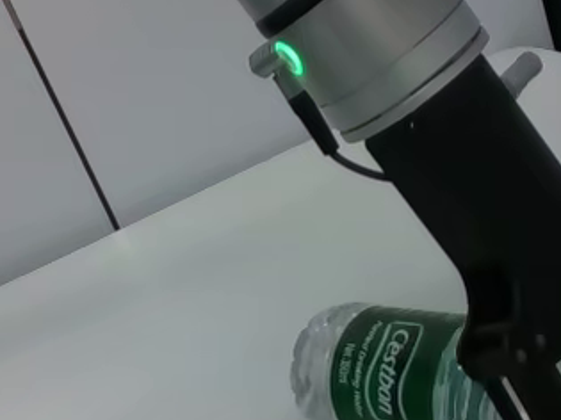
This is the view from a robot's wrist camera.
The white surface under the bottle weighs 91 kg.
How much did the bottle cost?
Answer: I can't tell the bottle's price from the photo.
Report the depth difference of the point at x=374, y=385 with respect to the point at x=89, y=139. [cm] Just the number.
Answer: -39.5
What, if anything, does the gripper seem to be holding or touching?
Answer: Possibly the plastic bottle, but the contact isn't clear
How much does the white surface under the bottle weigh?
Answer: The white surface weighs 91 kg.
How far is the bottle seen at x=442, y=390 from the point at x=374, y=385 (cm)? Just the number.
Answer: 3.2
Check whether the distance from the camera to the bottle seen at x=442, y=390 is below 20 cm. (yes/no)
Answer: No
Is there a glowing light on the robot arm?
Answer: Yes, a light on the arm is glowing.
